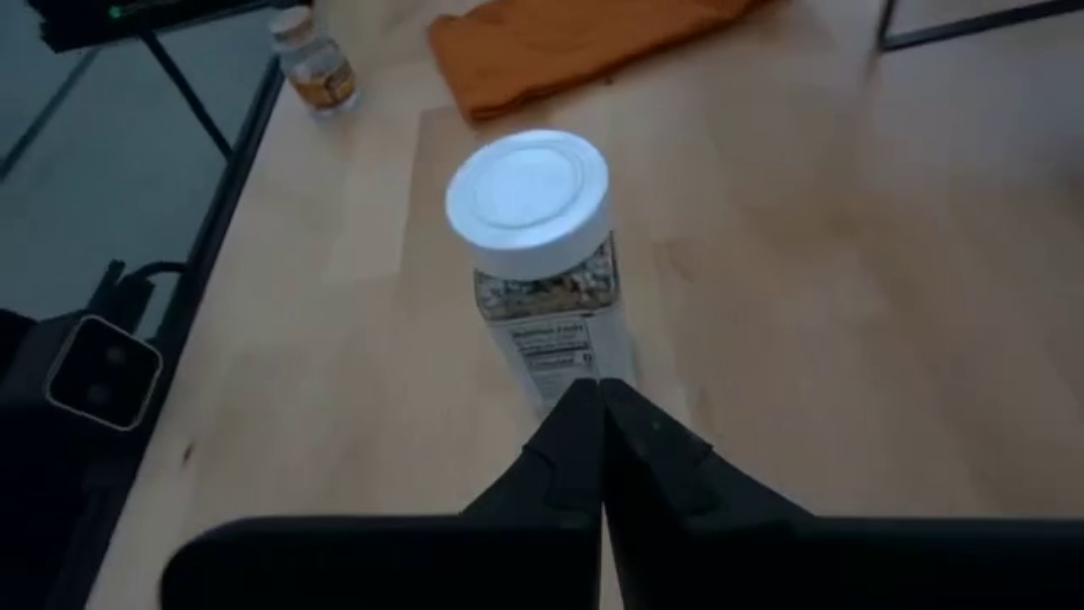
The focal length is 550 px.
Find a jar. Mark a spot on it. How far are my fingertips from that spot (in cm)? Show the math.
Where the fingertips would meet: at (600, 401), depth ≈ 10.9 cm
Jar: at (529, 188), depth ≈ 14.8 cm
Forward = object depth - fingertip depth = 14.8 - 10.9 = 3.9 cm
Right of the fingertips ≈ -1.5 cm
Down from the fingertips ≈ -5.1 cm
Straight-line distance = √(forward² + right² + down²) = √(3.9² + (-1.5)² + (-5.1)²) = 6.6 cm
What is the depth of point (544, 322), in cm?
16.6
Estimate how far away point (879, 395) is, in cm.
20.4
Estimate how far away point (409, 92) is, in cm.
38.2
